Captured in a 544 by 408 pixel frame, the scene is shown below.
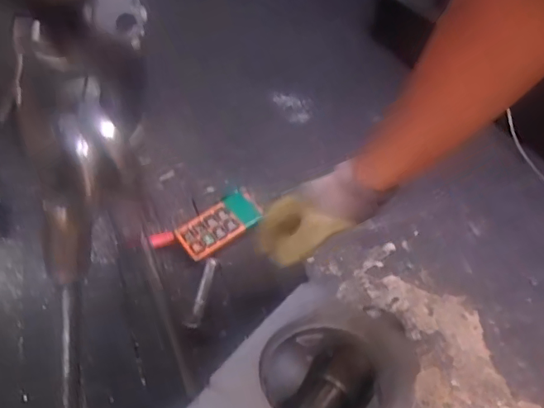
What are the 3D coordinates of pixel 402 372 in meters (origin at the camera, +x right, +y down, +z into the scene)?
(0.149, 0.192, 0.597)

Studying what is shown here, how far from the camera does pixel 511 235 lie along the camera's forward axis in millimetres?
1405

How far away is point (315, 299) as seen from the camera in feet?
2.198

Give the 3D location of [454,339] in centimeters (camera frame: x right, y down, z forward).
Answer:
(40.8, 30.4, 117.1)

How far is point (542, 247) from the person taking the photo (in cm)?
137.4

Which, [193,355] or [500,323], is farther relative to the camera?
[500,323]

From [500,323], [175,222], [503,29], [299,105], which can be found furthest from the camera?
[299,105]

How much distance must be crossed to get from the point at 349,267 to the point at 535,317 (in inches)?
17.70

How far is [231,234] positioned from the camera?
36.97 inches

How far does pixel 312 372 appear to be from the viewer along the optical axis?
0.676 metres

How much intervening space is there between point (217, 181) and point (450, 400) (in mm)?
920

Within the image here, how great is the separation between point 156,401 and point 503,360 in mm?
779

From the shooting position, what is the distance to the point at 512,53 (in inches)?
17.05

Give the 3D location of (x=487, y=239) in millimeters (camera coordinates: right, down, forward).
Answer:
(582, 95, 1414)

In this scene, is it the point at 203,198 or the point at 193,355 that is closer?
the point at 193,355

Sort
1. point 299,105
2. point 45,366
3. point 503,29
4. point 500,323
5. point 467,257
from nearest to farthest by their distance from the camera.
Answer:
point 503,29 < point 45,366 < point 500,323 < point 467,257 < point 299,105

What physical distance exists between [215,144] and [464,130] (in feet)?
4.290

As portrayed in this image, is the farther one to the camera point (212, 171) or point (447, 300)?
point (212, 171)

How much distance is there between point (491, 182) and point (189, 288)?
3.198 ft

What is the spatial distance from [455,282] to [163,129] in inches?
39.71

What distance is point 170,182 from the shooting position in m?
1.613

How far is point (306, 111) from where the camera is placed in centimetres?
194.1

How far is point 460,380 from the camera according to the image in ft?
3.601
